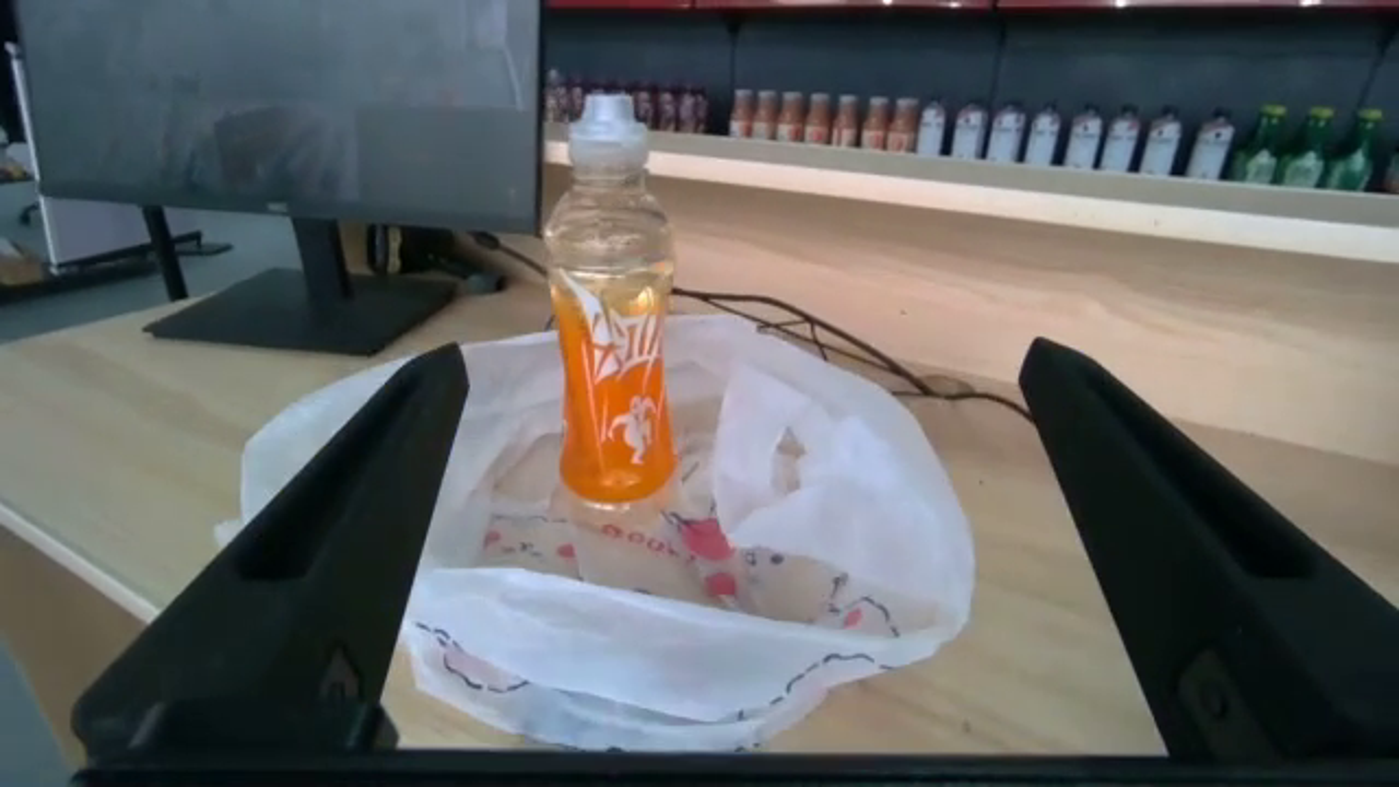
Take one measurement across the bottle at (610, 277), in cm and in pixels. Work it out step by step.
Actual size ≈ 22.1 cm
Edges: (599, 96), (626, 511)
Size in pixels = √((626 − 599)² + (511 − 96)²) = 416 px
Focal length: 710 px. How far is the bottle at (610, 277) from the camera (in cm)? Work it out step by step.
Distance = focal length × actual size / size in pixels = 710 × 22.1 / 416 = 37.7 cm
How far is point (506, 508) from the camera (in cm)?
42.5
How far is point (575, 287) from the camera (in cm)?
35.0
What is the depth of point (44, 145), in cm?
65.4
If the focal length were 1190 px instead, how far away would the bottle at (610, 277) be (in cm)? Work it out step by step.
Distance = focal length × actual size / size in pixels = 1190 × 22.1 / 416 = 63.2 cm
